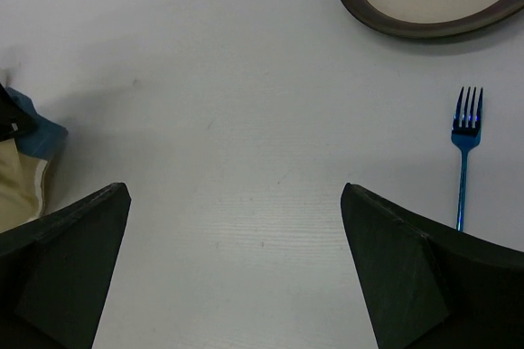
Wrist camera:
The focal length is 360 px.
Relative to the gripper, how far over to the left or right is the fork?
Right: 219 mm.
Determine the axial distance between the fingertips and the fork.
Around 143 mm.
